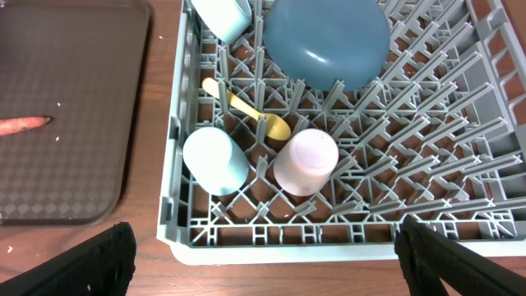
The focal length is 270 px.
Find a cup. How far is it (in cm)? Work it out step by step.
Position in the image: (214, 157)
Edge pixels: (194, 176), (237, 145)
Size in pixels = sqrt((237 - 194)**2 + (176 - 145)**2) = 53 px
Physical size ~ 5.9 cm
Distance = focal length * physical size / size in pixels = 270 * 5.9 / 53 = 30.1 cm
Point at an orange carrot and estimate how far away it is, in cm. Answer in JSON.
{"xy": [13, 126], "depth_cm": 38.4}
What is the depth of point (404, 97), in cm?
42.3
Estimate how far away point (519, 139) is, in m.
0.38
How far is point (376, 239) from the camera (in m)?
0.37
